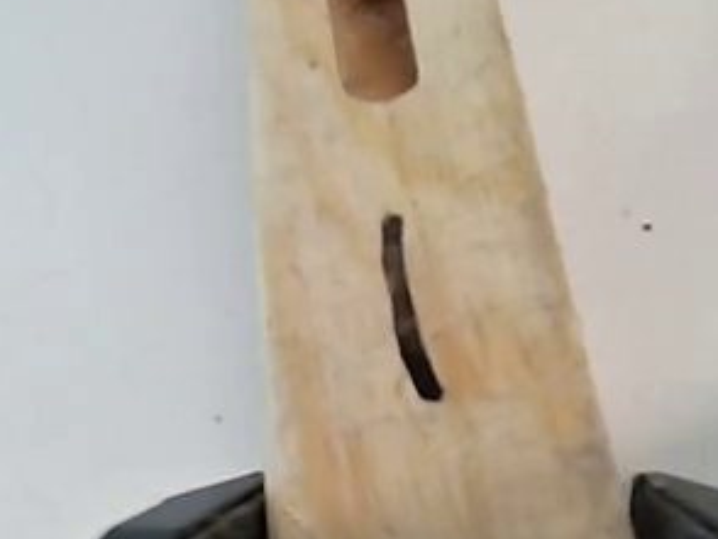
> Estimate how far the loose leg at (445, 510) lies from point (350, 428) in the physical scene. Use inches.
0.6 inches
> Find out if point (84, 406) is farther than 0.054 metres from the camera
yes
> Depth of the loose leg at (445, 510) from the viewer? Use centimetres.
7.8 centimetres
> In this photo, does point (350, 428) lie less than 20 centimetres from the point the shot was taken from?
yes
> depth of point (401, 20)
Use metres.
0.120 metres
